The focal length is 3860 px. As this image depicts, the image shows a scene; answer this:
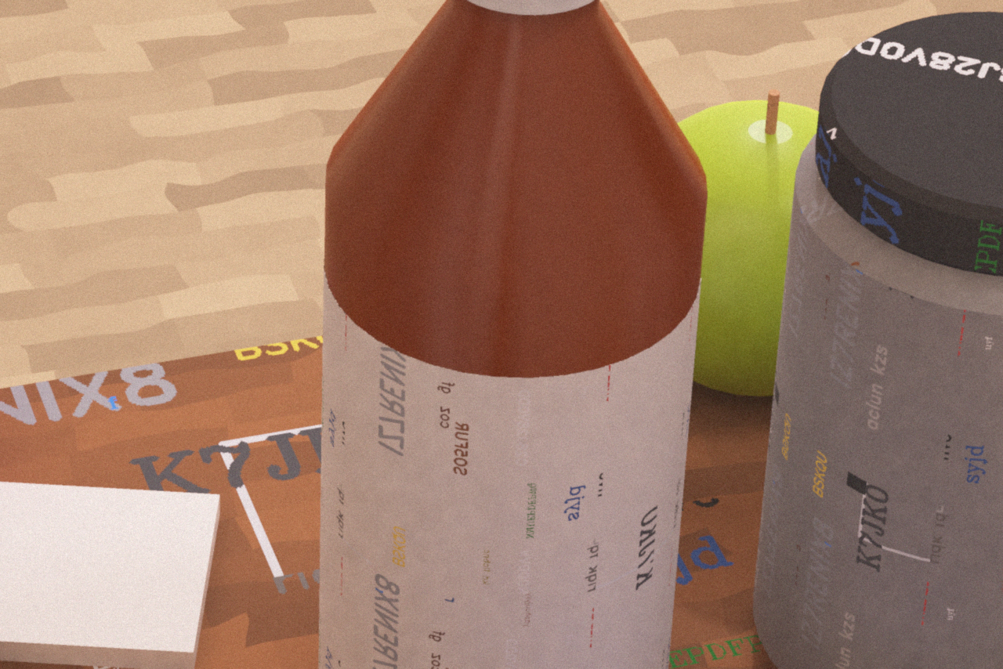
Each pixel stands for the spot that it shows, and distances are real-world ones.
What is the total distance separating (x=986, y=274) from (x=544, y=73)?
0.316 feet

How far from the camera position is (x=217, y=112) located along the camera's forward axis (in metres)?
2.451

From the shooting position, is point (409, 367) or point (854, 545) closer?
point (409, 367)

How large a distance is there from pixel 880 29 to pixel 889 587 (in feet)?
6.041

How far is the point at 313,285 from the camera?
2.304 meters

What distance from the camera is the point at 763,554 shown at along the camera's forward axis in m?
0.781

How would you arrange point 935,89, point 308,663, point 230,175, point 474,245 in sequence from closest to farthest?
point 474,245, point 935,89, point 308,663, point 230,175

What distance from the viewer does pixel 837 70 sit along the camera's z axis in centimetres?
73.1

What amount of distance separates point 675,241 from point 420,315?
0.154ft

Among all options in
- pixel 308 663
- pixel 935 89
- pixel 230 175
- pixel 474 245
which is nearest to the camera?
pixel 474 245

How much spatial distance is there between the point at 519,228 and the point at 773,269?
166 millimetres

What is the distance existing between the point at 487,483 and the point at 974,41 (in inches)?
5.24

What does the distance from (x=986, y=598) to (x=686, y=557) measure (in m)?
0.094

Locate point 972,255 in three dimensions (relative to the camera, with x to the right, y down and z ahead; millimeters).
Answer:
(85, -14, 701)

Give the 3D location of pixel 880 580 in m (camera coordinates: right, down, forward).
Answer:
(0.073, 0.048, 0.747)

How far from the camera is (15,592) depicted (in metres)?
0.794

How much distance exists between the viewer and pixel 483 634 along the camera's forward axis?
28.22 inches

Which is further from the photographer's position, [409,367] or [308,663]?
[308,663]

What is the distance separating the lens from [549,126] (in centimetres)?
66.7

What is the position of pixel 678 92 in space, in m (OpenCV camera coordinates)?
(0.114, -0.156, 2.490)

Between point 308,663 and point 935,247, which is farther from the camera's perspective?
point 308,663

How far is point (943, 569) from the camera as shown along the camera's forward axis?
74.0 centimetres

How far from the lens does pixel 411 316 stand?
0.680 metres
